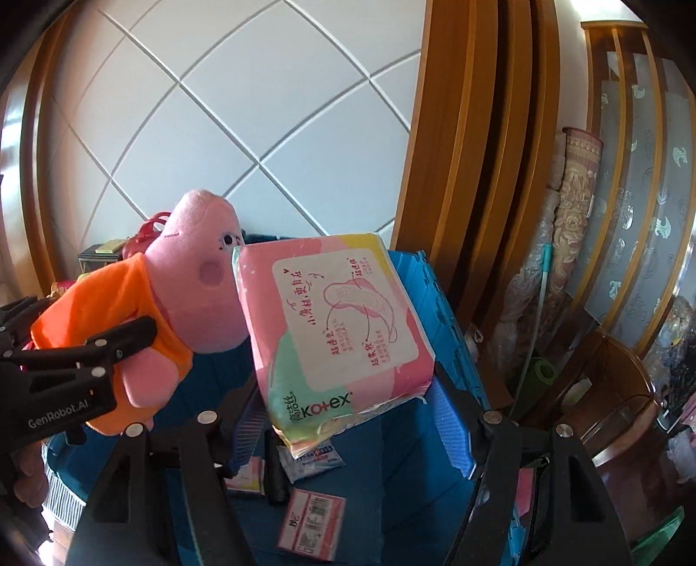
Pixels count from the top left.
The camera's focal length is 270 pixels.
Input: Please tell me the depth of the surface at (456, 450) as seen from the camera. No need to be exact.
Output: Approximately 7 cm
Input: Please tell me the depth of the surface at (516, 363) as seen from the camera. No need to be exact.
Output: Approximately 102 cm
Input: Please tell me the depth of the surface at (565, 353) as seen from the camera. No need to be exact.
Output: Approximately 104 cm
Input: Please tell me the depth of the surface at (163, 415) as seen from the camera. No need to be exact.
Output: Approximately 26 cm
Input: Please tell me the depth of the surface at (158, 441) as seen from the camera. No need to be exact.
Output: Approximately 6 cm
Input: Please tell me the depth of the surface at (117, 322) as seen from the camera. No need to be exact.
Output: Approximately 11 cm
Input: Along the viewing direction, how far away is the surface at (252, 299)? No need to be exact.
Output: Approximately 10 cm
